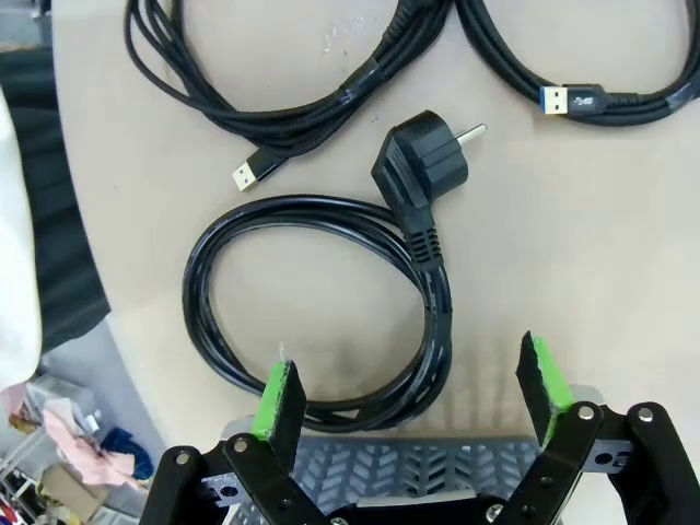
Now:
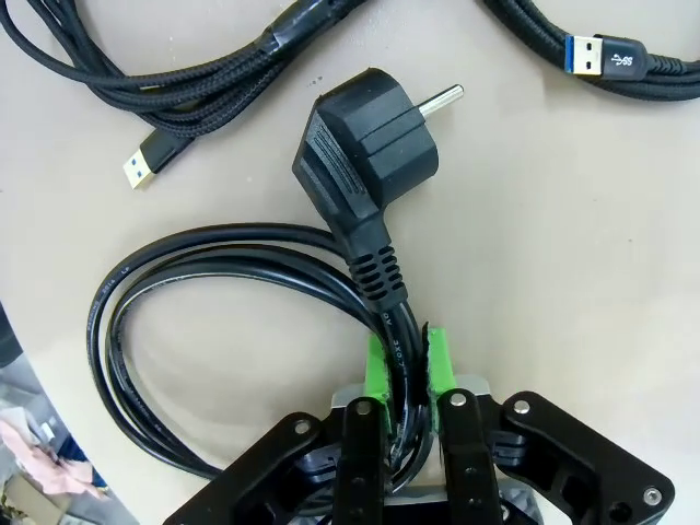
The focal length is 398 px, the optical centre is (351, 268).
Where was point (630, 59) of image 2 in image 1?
[590, 99]
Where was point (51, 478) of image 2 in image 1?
[92, 468]
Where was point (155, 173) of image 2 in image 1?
[259, 181]
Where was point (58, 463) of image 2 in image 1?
[100, 454]
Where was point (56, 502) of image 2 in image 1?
[93, 493]
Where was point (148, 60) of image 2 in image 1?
[251, 99]
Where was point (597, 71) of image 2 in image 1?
[564, 111]
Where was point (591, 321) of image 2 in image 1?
[578, 296]
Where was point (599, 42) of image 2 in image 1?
[565, 90]
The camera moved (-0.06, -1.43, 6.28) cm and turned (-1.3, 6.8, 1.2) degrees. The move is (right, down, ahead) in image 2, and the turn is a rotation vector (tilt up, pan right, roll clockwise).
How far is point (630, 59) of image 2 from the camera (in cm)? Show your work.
Match in image 1: (590, 99)
Lens distortion: too large to triangulate
Depth ≈ 9.1 cm
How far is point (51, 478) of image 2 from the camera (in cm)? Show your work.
Match in image 1: (92, 468)
Lens distortion: too large to triangulate
Depth ≈ 156.7 cm
